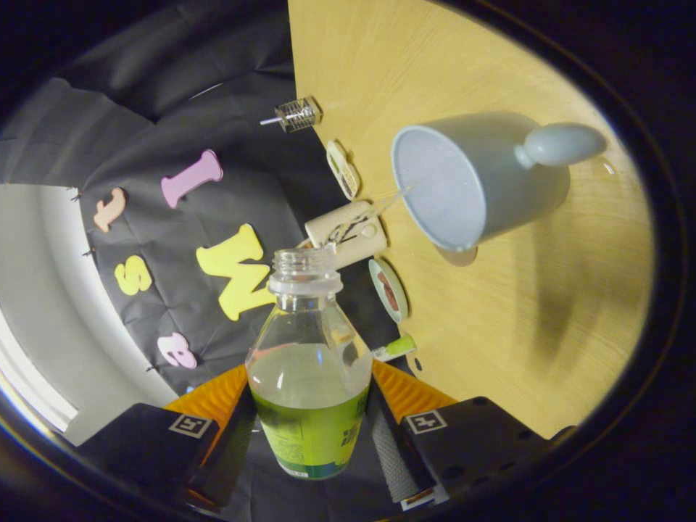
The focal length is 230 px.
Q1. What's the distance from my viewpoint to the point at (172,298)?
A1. It's 81.4 cm away.

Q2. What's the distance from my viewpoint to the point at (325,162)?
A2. It's 72.0 cm away.

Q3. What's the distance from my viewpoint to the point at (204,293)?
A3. It's 81.7 cm away.

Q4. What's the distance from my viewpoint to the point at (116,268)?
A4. It's 75.2 cm away.

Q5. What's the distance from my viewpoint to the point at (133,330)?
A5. It's 83.5 cm away.

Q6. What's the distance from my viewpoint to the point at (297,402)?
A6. It's 7.9 cm away.

